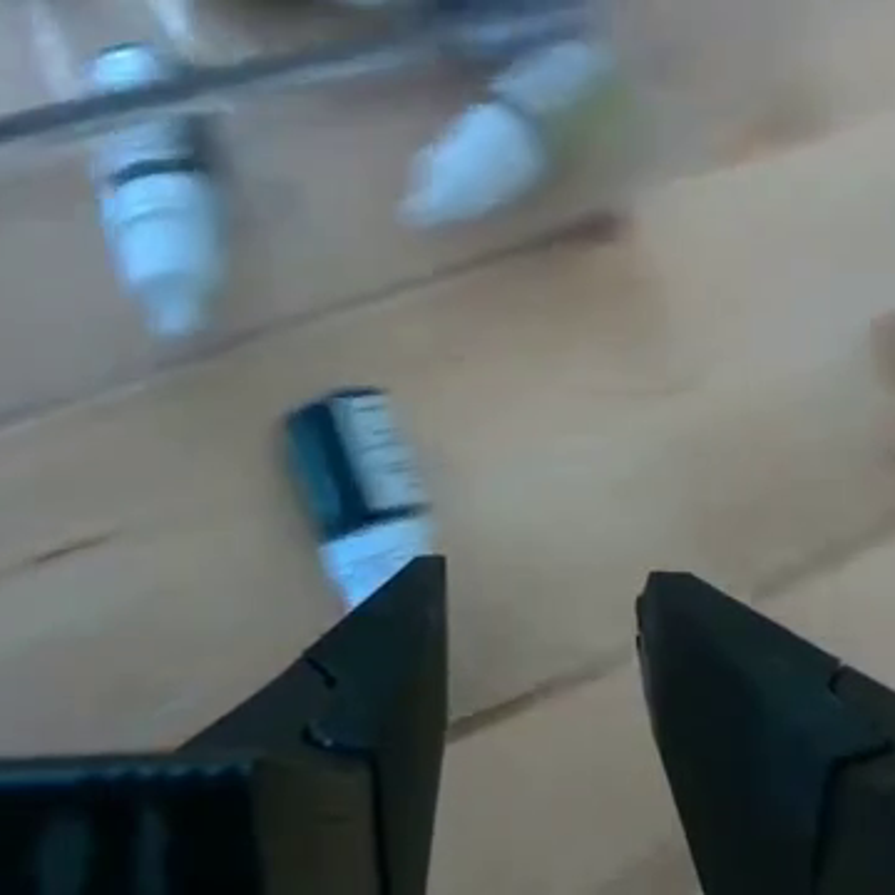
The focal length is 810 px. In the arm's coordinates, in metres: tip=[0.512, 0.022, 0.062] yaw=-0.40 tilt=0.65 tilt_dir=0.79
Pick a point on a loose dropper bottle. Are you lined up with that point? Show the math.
Loose dropper bottle: at (351, 486)
Where the gripper would land if lowered straight down: (473, 612)
Offset right in the picture ≈ -0.026 m
Offset up in the picture ≈ 0.020 m
Picture right, in the arm's axes = (cos(yaw), sin(yaw)) = (cos(-0.40), sin(-0.40)) = (0.921, -0.389)
Picture up, in the arm's axes = (-sin(yaw), cos(yaw)) = (0.389, 0.921)
Move = offset right × picture right + offset up × picture up = -0.026 × (0.921, -0.389) + 0.020 × (0.389, 0.921) = (-0.016, 0.029) m
New position = tip + move = (0.512, 0.022) + (-0.016, 0.029) = (0.496, 0.051) m
Distance to move = √((-0.016)² + 0.029²) = 0.033 m
Lined up (within 0.02 m)? 0.033 ≥ 0.02, so no
